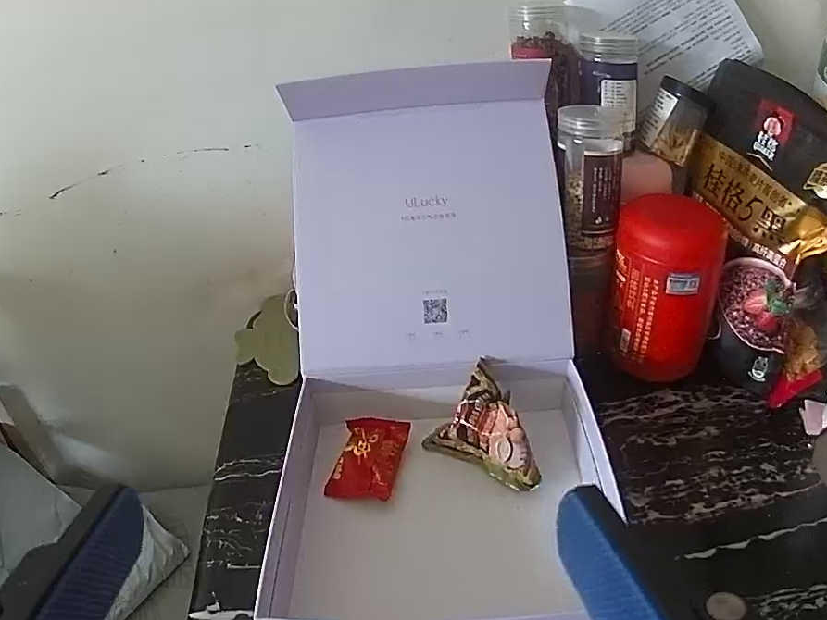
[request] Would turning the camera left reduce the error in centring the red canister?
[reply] no
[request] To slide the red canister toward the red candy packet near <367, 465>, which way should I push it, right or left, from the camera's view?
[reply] left
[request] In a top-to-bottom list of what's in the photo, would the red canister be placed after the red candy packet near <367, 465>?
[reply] no
